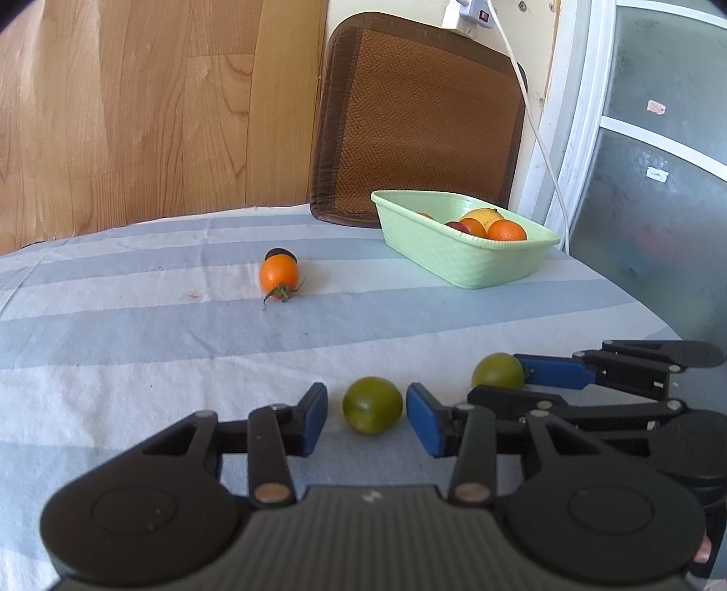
### what is distance of the spot at column 546, row 266 to the camera
(Unit: cm)
Around 40.2 cm

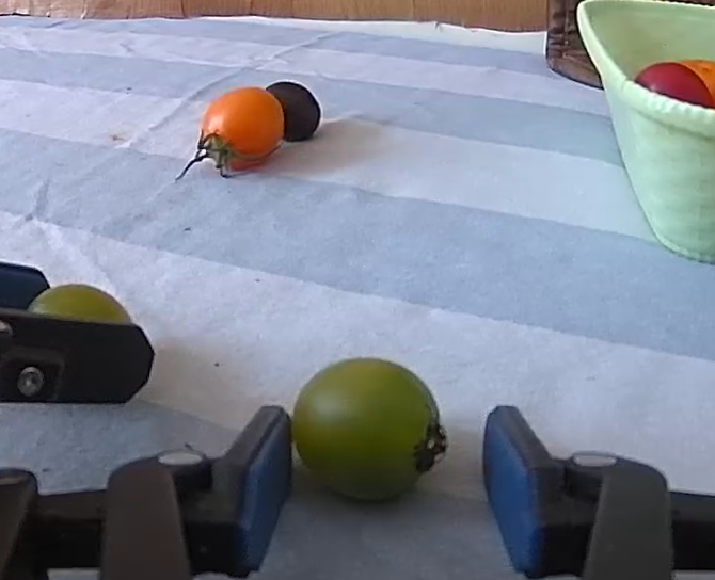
### what is distance of the spot at column 171, row 261 to the camera
(Unit: cm)
Around 24.2 cm

